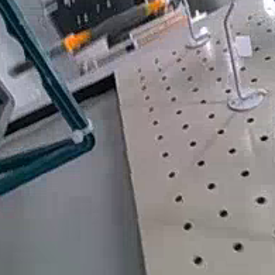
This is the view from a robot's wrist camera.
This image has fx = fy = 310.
**From the camera's point of view, which is nearer: the surface at (164, 167) or the surface at (185, 97)?**
surface at (164, 167)

**Taking depth into account, what's the distance between the surface at (41, 210) and the surface at (241, 208) (centimetres)? Number only.**
24.0

**Estimate how far from the lens the surface at (41, 210) is. I need it in centimetres. Number only.**
36.6

**Depth of the surface at (261, 168) from the viewer (centimetres)? Number only.**
25.0

**How far off is the surface at (241, 208) from whoever took this picture (centimetres)? Number only.**
23.1

**Depth estimate for the surface at (181, 226), please. I need it in centimetres. Number only.**
24.0

**What's the as-the-crow-flies distance from the surface at (164, 167) to the surface at (181, 226) (centimetres)? Number only.**
6.9

